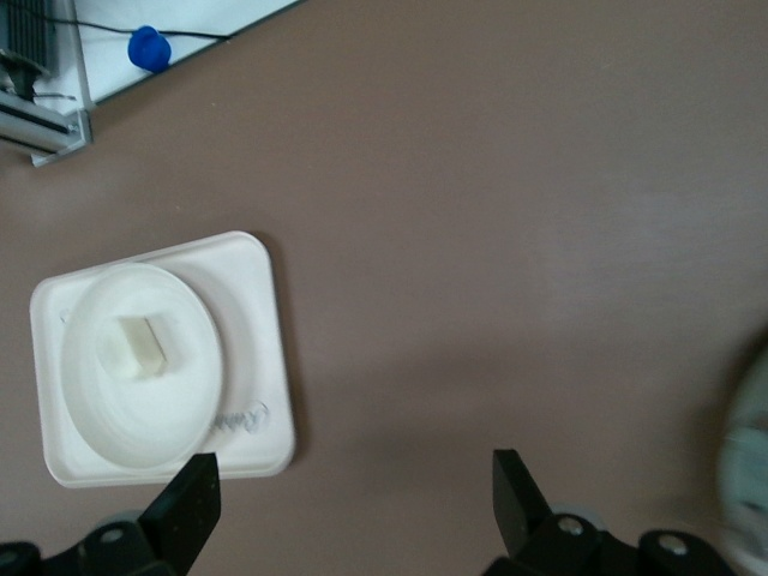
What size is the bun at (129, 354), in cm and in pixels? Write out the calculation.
Real span ≈ 6.6 cm
Opposite edges: (113, 319), (141, 378)
Apparent span = sqrt((141 - 113)^2 + (378 - 319)^2) = 65 px
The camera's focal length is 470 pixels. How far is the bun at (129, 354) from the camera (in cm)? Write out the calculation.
Distance from the camera = focal length * real span / apparent span = 470 * 6.6 / 65 = 47.7 cm
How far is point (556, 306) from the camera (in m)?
0.34
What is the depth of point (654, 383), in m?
0.32
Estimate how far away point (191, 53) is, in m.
0.46
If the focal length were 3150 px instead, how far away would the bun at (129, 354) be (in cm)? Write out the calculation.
Distance from the camera = focal length * real span / apparent span = 3150 * 6.6 / 65 = 319.8 cm
